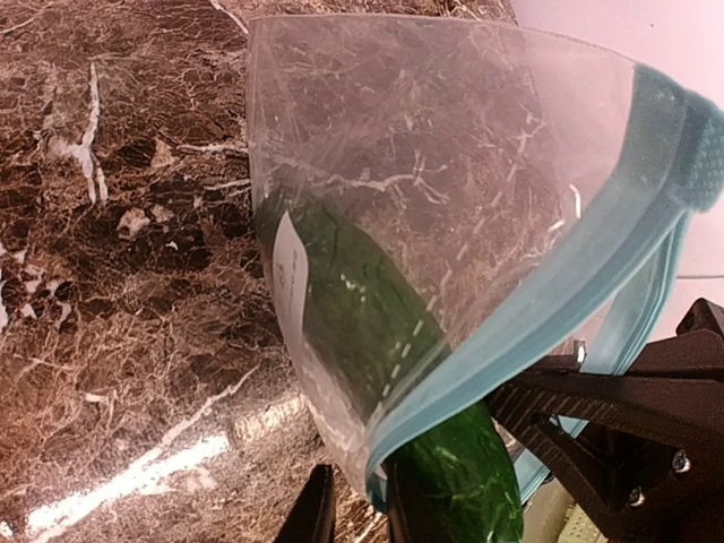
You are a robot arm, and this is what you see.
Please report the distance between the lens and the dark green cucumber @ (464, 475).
8.7 cm
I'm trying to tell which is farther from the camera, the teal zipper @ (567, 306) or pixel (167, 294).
pixel (167, 294)
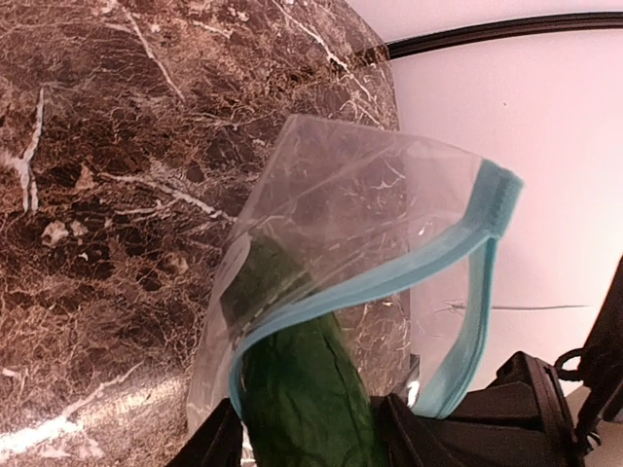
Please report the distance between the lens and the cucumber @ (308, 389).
8.6 cm
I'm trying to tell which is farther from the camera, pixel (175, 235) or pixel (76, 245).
pixel (175, 235)
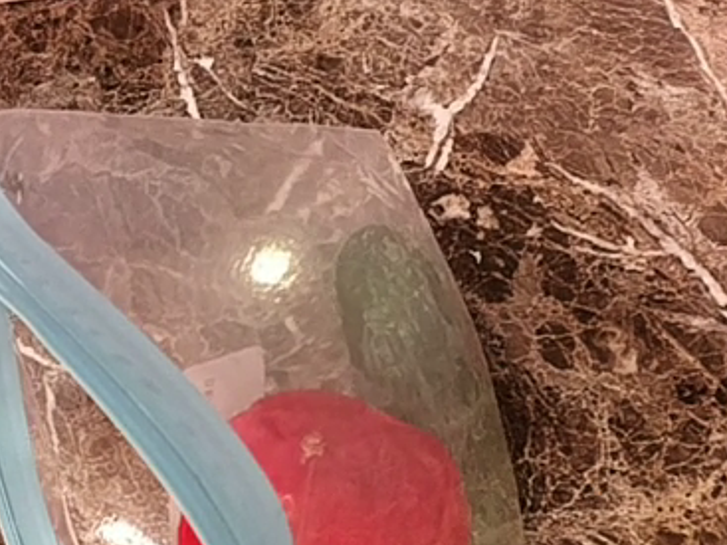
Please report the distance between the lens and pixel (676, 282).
25.2 cm
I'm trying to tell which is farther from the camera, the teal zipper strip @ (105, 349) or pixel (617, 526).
pixel (617, 526)
